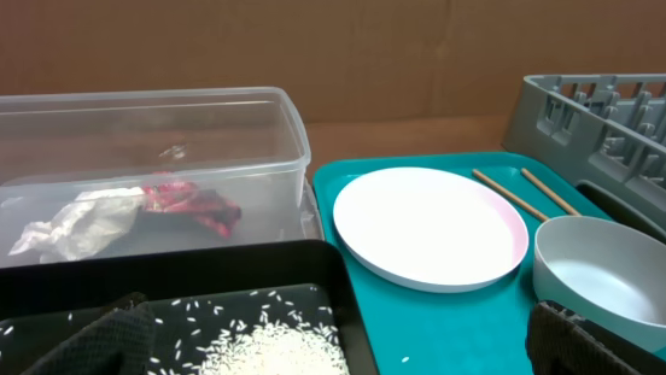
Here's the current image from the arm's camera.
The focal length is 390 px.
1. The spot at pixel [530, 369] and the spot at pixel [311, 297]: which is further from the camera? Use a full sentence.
Of the spot at pixel [530, 369] and the spot at pixel [311, 297], the camera is farther from the spot at pixel [311, 297].
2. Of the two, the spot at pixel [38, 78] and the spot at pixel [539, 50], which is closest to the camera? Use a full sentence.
Of the spot at pixel [38, 78] and the spot at pixel [539, 50], the one in front from the camera's view is the spot at pixel [38, 78].
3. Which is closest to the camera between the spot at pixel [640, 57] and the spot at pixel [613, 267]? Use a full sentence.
Of the spot at pixel [640, 57] and the spot at pixel [613, 267], nearest the camera position is the spot at pixel [613, 267].
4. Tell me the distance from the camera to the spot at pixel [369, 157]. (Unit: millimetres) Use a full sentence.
The spot at pixel [369, 157] appears at a camera distance of 536mm.
